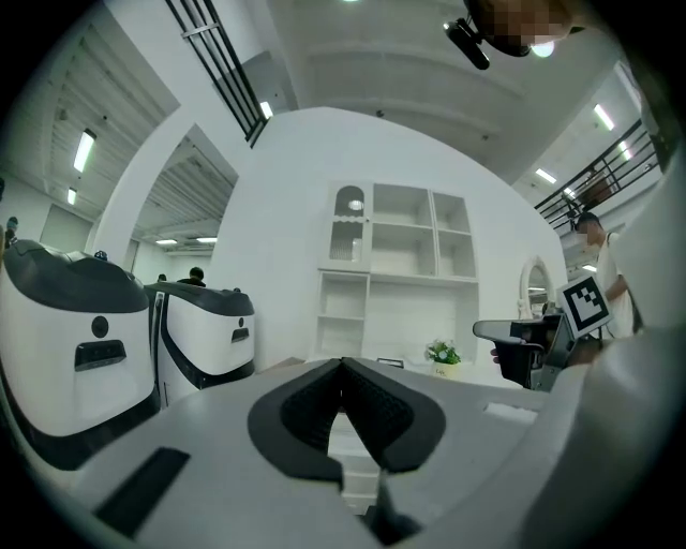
camera range to the point at (419, 323) ... 1.05 meters
the point at (284, 356)-to-point at (429, 178) depth gap ... 0.21 meters
viewer distance to the point at (355, 186) ... 1.01 meters
sensor-to-point at (390, 147) distance ... 1.39 meters
